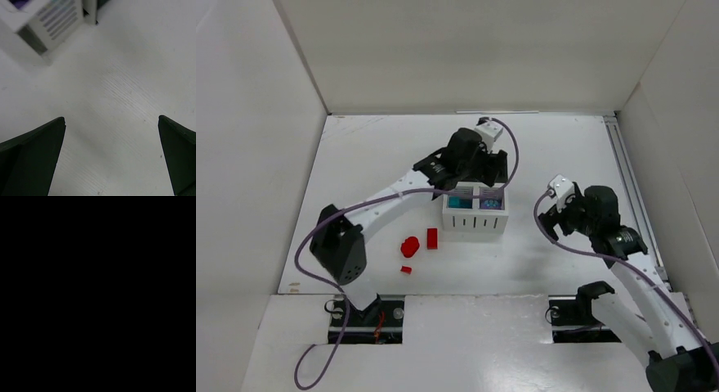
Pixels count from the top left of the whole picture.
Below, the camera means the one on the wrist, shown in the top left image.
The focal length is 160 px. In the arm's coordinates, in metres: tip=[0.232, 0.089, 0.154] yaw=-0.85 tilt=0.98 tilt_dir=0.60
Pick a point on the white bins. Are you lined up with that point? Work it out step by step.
White bins: at (39, 21)
Spot straight below the gripper: (101, 117)
Offset right in the picture ~ -0.074 m
Offset up in the picture ~ 0.107 m
Picture right, in the arm's axes = (cos(yaw), sin(yaw)) = (cos(-0.85), sin(-0.85)) = (0.660, -0.751)
Picture up, in the arm's axes = (-sin(yaw), cos(yaw)) = (0.751, 0.660)
Move = offset right * picture right + offset up * picture up = -0.074 * (0.660, -0.751) + 0.107 * (0.751, 0.660) = (0.032, 0.126) m
Target = tip + move = (0.232, 0.089) + (0.032, 0.126) = (0.264, 0.215) m
Distance to move = sqrt(0.032**2 + 0.126**2) = 0.130 m
Lined up (within 0.02 m)? 0.130 >= 0.02, so no
